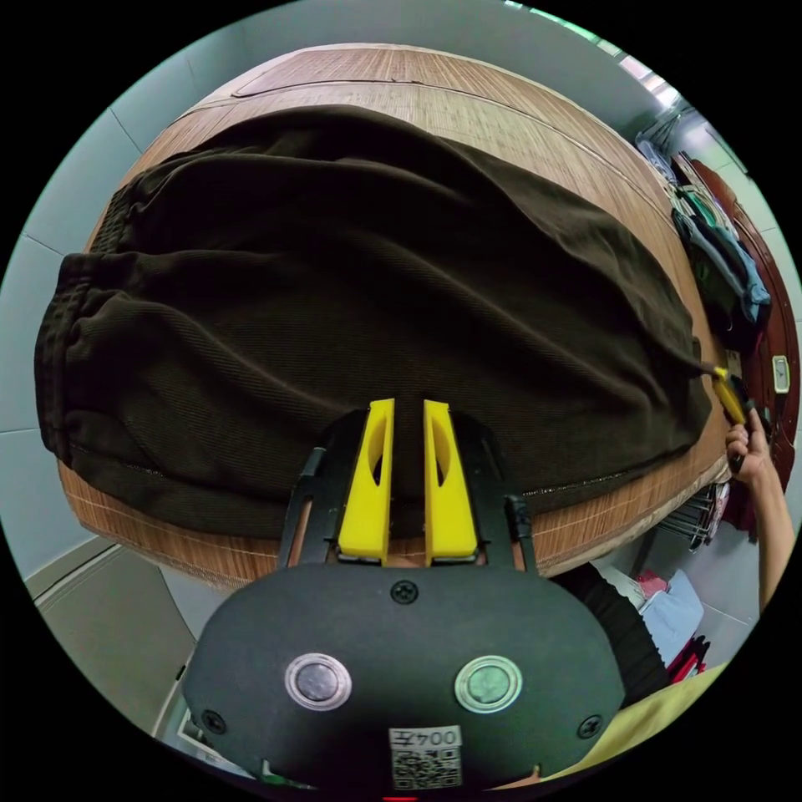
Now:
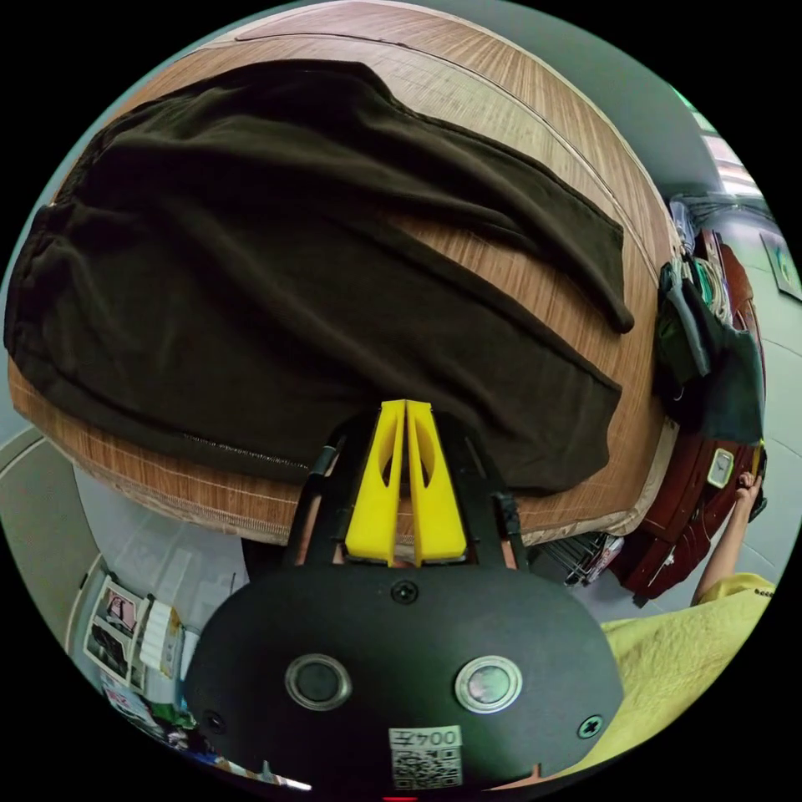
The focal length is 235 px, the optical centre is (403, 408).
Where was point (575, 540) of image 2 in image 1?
[688, 505]
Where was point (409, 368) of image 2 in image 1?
[610, 372]
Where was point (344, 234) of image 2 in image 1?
[535, 266]
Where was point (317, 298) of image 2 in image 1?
[544, 327]
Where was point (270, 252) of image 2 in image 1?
[492, 288]
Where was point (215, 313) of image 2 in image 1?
[463, 355]
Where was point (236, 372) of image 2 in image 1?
[500, 413]
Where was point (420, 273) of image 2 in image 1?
[588, 292]
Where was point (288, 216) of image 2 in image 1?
[489, 252]
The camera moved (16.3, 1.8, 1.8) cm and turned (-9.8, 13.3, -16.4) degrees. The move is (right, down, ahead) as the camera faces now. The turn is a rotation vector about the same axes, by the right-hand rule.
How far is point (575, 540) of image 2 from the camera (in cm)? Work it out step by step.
In image 1: (688, 505)
Lens distortion: too large to triangulate
Depth by eye ≈ 85.6 cm
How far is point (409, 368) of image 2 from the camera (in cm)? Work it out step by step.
In image 1: (610, 372)
Lens distortion: too large to triangulate
Depth by eye ≈ 20.2 cm
